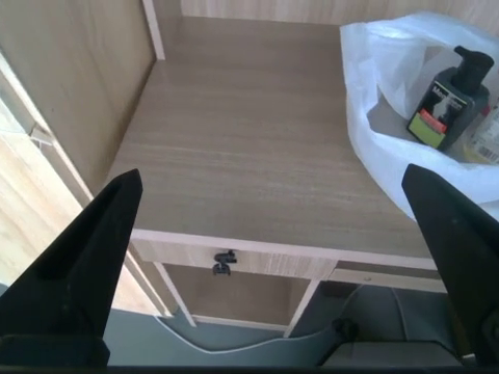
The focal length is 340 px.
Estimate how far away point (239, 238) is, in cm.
39.3
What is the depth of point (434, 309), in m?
1.019
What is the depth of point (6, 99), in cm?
31.1
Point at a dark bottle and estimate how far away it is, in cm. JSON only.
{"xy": [452, 103], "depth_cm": 40.5}
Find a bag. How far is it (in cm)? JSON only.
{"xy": [397, 50], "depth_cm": 43.9}
